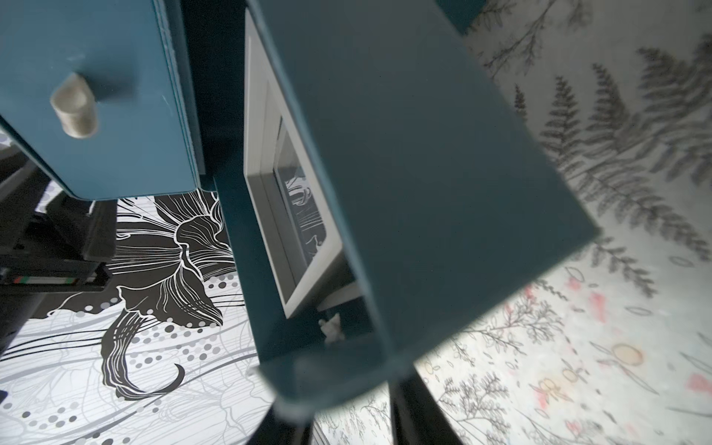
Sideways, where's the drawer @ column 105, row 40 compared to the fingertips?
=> Maybe 10.2 centimeters to the left.
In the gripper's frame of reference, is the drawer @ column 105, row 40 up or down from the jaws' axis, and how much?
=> Move 10.4 centimeters up.
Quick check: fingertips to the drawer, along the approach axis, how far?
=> 5.8 centimeters or so.
